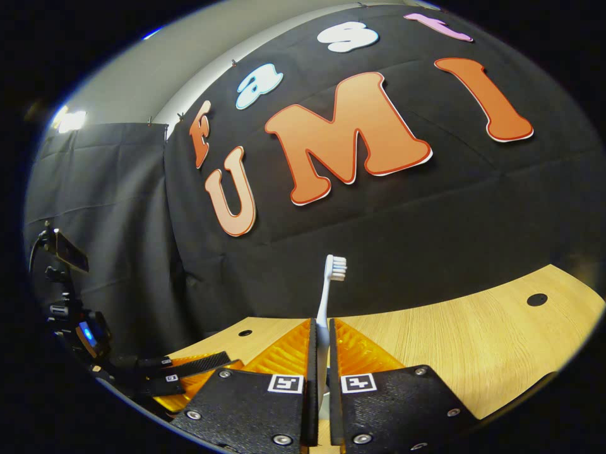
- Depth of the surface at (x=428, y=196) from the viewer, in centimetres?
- about 35.6 cm
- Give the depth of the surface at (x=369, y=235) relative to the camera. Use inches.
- about 17.7 in
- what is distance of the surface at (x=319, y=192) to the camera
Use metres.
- about 0.492 m
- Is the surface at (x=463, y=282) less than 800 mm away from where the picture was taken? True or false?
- true
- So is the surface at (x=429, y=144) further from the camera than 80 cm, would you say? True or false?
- false
